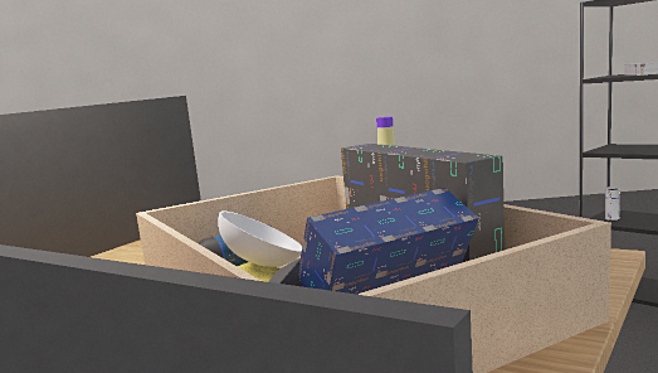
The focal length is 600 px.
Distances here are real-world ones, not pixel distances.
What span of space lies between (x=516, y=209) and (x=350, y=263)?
0.287 meters

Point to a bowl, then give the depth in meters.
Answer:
[257, 246], 0.882 meters

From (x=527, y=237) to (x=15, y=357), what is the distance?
0.603 metres

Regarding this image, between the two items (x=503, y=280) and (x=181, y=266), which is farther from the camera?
(x=181, y=266)

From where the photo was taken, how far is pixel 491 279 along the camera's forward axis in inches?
23.61

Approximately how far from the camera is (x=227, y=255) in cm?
99.8

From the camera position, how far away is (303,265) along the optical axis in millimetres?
668

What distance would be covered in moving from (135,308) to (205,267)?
0.351 meters

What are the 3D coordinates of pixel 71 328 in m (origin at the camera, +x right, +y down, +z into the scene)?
(-0.179, 0.098, 0.407)

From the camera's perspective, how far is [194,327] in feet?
1.099

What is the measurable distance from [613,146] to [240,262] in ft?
6.650

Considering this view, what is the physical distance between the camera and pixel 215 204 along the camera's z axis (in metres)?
1.064

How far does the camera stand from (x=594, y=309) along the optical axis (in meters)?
0.691

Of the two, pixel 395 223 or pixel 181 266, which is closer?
pixel 395 223

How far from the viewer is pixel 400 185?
2.780 feet

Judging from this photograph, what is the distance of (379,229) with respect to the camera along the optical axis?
0.644 m

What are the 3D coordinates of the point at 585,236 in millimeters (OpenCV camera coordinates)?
(284, 56, 667)

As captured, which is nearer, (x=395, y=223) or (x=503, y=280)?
(x=503, y=280)
